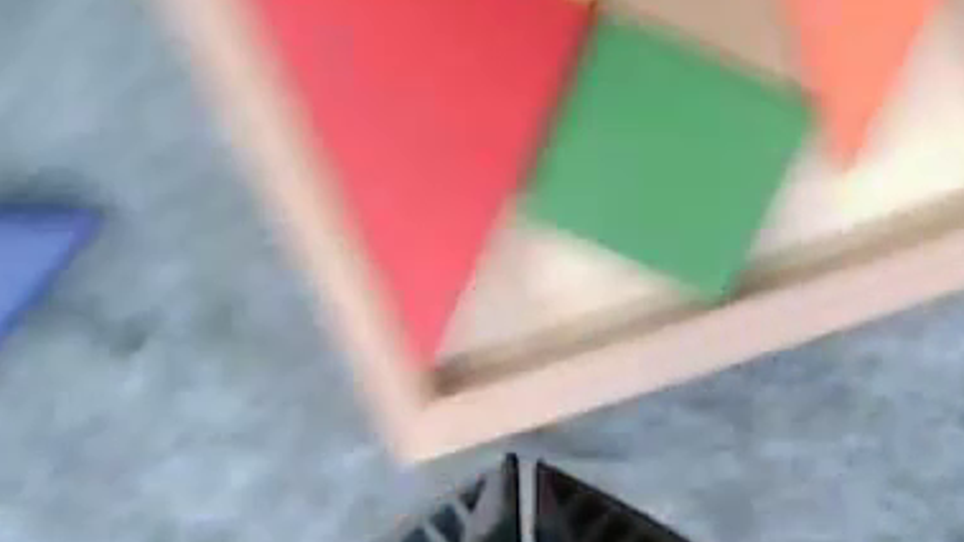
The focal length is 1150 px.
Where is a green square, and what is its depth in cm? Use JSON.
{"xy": [670, 153], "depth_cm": 17.6}
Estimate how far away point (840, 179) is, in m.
0.18
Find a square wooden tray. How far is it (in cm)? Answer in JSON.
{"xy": [568, 332], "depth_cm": 19.1}
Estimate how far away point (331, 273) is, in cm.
18.2
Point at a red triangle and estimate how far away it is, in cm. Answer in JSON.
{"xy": [426, 57], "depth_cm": 16.9}
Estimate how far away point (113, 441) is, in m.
0.21
